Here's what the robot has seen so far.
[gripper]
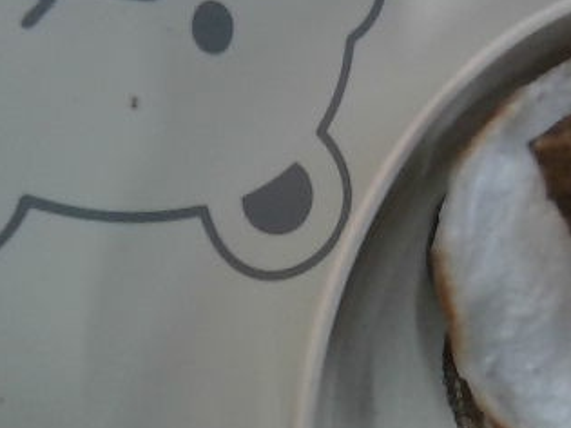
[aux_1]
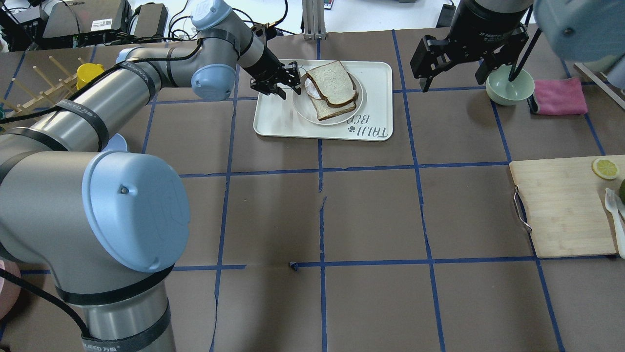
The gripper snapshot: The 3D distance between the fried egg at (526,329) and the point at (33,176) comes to 4 in.
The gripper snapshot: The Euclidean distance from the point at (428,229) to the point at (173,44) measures 3 in.
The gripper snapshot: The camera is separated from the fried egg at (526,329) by 7 in.
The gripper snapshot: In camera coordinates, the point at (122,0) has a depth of 7 in.
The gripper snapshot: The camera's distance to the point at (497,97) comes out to 8 in.
